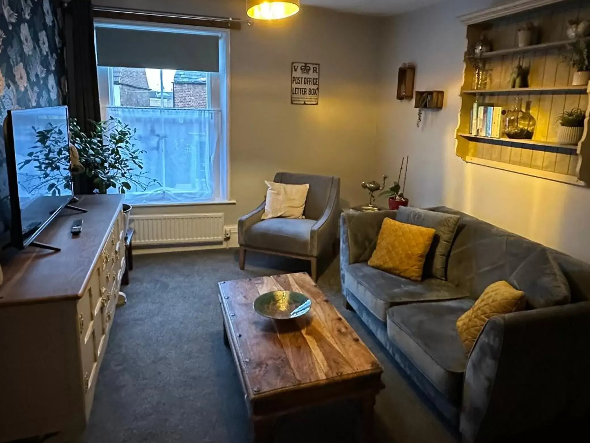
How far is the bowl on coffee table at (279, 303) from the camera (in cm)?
215.0
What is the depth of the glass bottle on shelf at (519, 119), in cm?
261.3
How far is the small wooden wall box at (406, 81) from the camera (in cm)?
384.2
